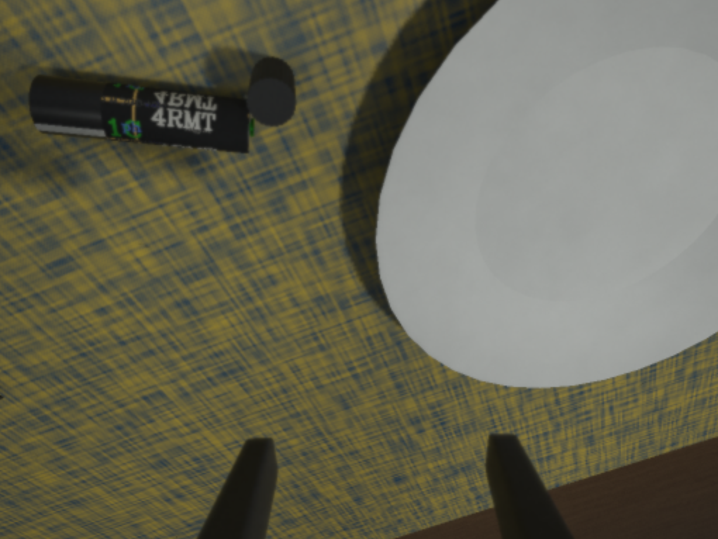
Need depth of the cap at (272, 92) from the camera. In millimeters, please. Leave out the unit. 143
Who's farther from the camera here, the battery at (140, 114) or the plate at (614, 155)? plate
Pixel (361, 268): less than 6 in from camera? no
